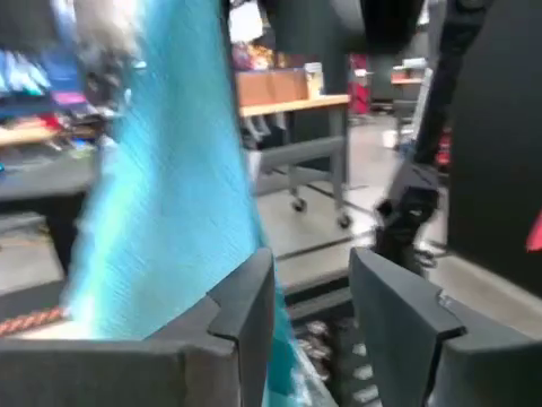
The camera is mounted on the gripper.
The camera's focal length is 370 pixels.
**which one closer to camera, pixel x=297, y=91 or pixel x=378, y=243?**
pixel x=378, y=243

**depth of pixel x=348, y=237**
2.59 metres

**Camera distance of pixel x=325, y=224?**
2.83 metres

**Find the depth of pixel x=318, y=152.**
2.75 metres

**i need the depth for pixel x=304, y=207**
3.20 metres

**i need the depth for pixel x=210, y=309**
0.07 metres

